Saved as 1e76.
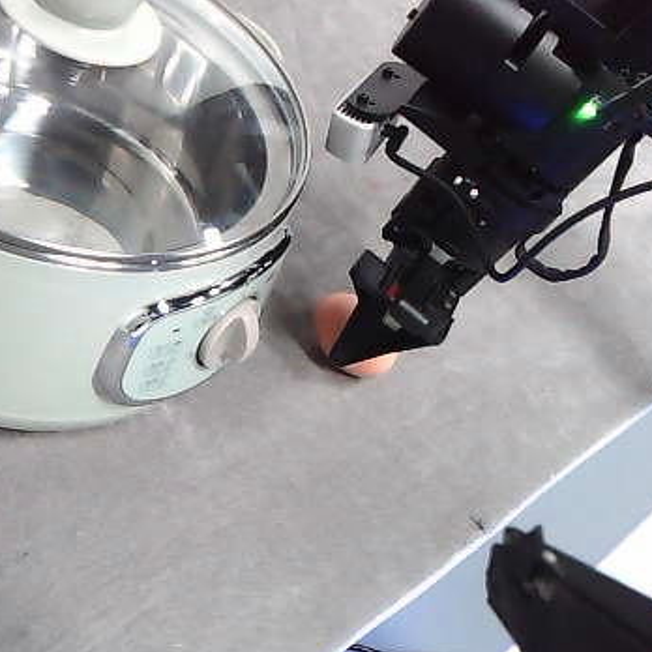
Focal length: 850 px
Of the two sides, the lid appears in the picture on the left.
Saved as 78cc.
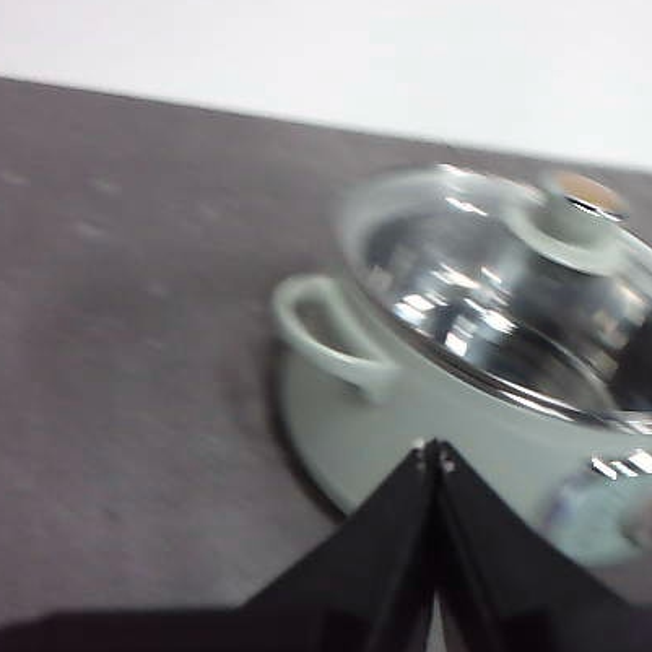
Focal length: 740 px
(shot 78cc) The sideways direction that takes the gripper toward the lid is right.
